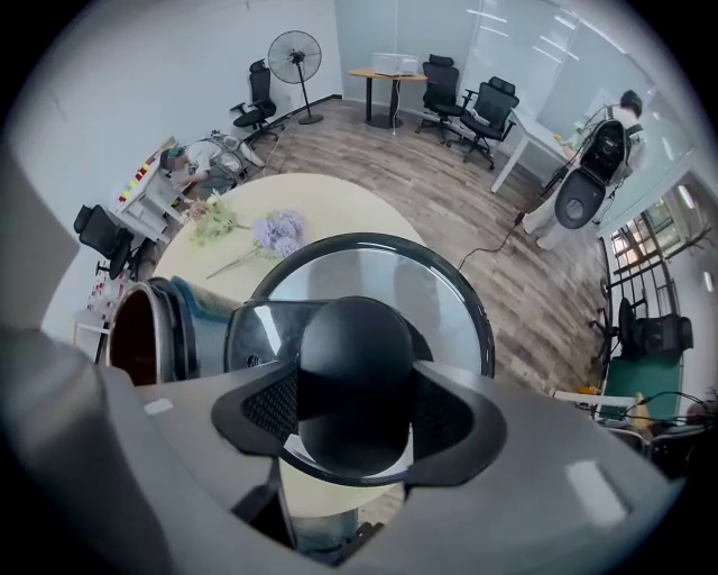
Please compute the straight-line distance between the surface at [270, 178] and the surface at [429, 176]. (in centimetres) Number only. 160
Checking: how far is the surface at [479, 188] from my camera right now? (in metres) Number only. 1.46
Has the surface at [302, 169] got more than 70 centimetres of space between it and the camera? yes
